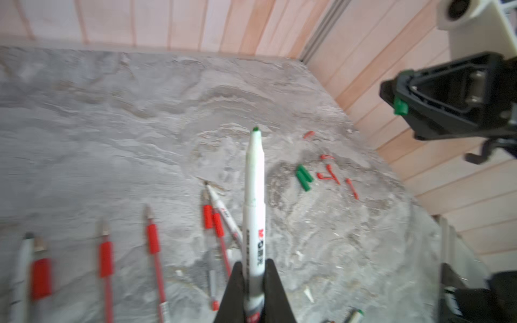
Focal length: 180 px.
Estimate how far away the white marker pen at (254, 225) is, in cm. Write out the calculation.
Actual size ≈ 1.1 cm
Opposite edges: (243, 225), (265, 225)
Size in the image = 265 − 243 = 22 px
Distance = focal length × actual size ÷ size in the image = 180 × 1.1 ÷ 22 = 9.0 cm
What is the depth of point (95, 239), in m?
0.185
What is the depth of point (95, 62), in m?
0.284
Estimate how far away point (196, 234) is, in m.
0.230
